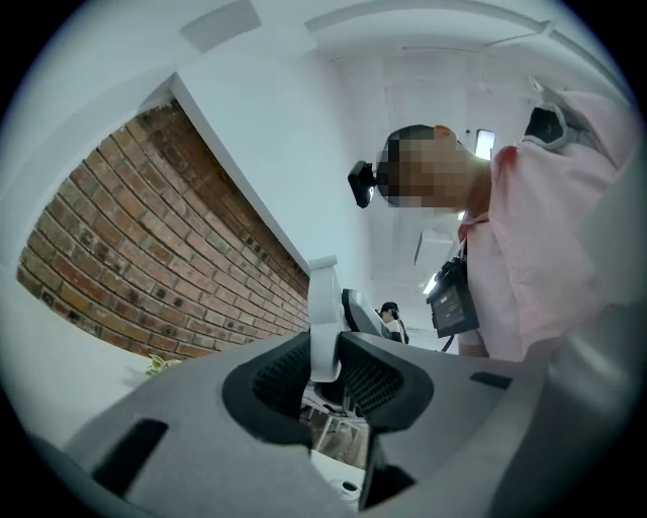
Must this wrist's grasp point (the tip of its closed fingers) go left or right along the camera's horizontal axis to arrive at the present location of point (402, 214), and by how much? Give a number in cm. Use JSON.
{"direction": "right", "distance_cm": 128.7}

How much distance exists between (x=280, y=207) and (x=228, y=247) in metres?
0.302

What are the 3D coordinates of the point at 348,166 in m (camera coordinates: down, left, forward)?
(-0.970, -0.263, 1.456)

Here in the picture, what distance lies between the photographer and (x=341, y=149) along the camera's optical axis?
124.6 centimetres

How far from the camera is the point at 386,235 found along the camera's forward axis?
107.19 inches

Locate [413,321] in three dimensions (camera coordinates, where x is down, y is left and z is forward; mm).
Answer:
(1883, -2692, 3941)

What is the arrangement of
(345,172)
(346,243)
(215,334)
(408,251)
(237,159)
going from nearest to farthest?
1. (237,159)
2. (215,334)
3. (345,172)
4. (346,243)
5. (408,251)

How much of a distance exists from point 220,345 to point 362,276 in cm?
248.6

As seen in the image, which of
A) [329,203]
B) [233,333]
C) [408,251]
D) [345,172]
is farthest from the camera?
[408,251]

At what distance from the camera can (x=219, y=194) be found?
54.1 centimetres

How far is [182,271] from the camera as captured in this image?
44.6cm

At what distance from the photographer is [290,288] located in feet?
3.476

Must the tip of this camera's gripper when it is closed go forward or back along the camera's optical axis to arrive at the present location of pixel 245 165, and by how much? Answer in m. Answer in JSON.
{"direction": "forward", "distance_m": 0.373}

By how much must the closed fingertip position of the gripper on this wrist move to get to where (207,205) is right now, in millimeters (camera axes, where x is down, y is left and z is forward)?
(-263, 471, 396)

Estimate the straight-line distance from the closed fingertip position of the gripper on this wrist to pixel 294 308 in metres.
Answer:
1.090

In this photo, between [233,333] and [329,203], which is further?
[329,203]

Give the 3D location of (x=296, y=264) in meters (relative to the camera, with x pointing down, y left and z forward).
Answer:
(0.048, 0.194, 1.093)

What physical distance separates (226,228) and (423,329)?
17.351 feet

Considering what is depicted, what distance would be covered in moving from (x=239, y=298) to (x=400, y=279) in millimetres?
3877

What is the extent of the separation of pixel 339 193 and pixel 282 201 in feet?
2.518

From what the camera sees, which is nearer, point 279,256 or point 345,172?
point 279,256

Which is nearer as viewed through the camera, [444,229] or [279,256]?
[279,256]

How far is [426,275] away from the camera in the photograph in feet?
10.468

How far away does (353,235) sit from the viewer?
1.862 meters

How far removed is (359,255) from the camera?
7.496 ft

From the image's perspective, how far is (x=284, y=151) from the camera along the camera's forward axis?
0.640m

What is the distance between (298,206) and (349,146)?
119.2 cm
